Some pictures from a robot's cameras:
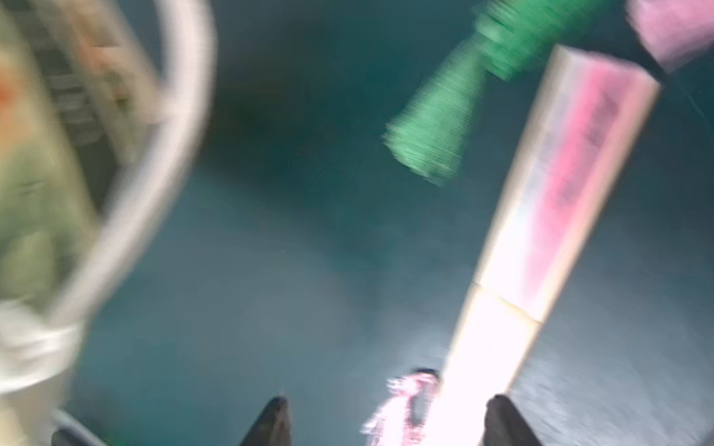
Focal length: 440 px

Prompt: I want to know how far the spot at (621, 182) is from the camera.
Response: roughly 7.5 inches

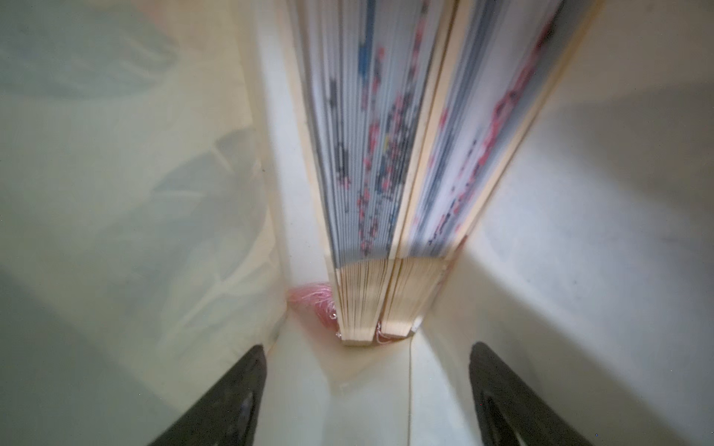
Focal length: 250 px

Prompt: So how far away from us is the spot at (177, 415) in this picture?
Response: roughly 5.0 inches

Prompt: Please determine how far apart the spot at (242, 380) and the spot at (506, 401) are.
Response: roughly 3.2 inches

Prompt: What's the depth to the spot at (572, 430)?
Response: roughly 2.3 inches

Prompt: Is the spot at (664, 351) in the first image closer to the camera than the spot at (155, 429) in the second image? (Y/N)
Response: N

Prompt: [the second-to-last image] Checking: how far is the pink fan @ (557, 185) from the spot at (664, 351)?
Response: roughly 3.0 inches

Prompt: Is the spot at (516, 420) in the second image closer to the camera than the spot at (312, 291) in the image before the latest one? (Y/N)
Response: Y

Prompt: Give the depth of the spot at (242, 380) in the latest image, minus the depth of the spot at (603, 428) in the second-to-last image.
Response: -4.4 inches

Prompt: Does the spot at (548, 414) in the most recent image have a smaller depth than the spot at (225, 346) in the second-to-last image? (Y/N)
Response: Y

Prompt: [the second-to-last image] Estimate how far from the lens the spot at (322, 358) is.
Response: roughly 11.3 inches

